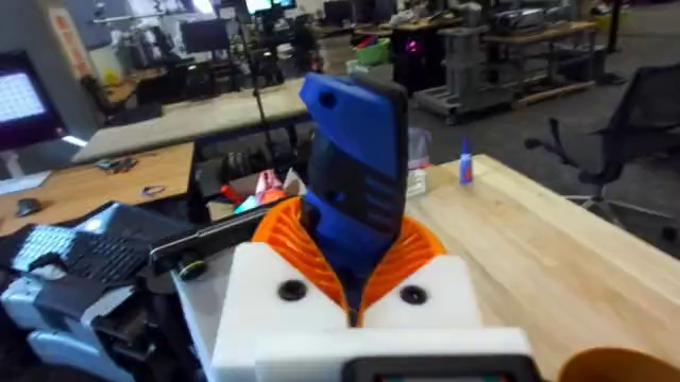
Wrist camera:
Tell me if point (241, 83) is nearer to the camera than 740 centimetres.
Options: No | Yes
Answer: Yes
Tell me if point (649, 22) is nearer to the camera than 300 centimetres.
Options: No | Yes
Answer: No
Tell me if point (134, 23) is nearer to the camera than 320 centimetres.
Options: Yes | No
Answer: No
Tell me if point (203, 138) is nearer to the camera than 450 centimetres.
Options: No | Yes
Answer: Yes
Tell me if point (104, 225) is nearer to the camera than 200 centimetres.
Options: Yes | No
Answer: Yes
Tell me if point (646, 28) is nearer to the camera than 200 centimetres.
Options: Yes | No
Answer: No
